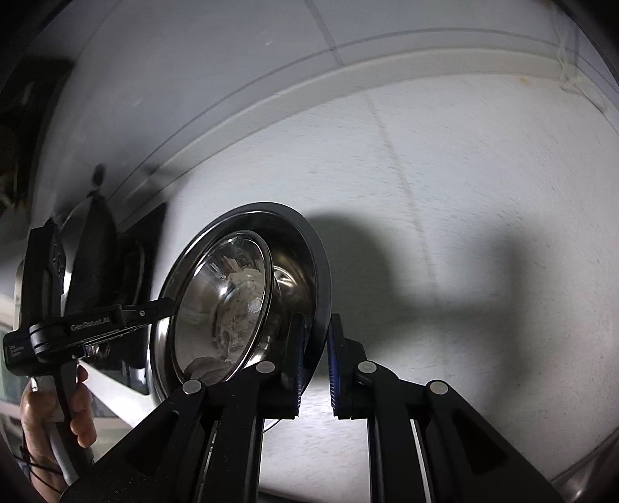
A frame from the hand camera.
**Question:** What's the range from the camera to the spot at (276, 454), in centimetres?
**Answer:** 17.0 cm

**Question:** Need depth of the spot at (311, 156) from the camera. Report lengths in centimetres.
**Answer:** 26.9 cm

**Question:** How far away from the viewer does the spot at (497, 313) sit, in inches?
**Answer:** 5.5 in

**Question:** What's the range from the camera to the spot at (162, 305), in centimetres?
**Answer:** 17.1 cm

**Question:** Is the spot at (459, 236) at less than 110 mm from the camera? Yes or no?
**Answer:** No

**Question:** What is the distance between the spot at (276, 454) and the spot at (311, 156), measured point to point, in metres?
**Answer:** 0.331 m

